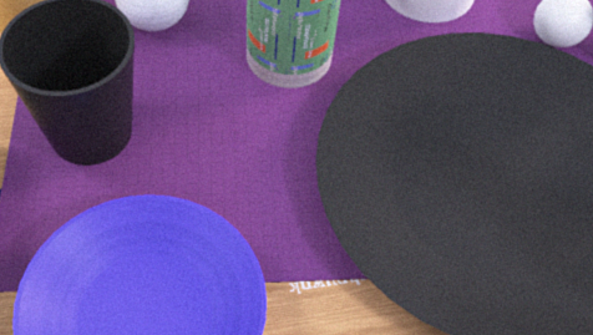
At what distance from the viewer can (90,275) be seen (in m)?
0.46

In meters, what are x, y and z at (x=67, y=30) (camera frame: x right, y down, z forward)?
(-0.151, -0.090, 0.485)

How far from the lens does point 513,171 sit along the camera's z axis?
52.2cm

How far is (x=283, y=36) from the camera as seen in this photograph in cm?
51.1

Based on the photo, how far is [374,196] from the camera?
19.62 inches

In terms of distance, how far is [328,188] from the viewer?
486 mm

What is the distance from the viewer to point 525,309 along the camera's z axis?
0.46 meters

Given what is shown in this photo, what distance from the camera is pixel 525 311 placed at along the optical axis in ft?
1.50

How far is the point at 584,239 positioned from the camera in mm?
496

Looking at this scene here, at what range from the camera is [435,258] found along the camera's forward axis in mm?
480
